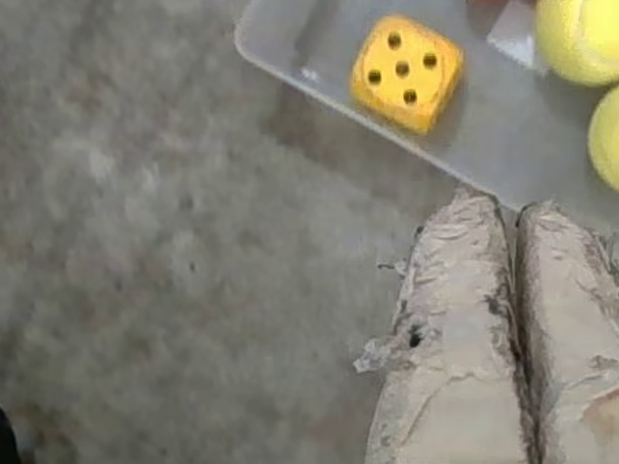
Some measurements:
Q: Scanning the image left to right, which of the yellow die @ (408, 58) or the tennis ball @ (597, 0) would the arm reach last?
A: The tennis ball.
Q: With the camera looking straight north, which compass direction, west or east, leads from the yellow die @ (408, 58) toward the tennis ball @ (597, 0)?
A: East.
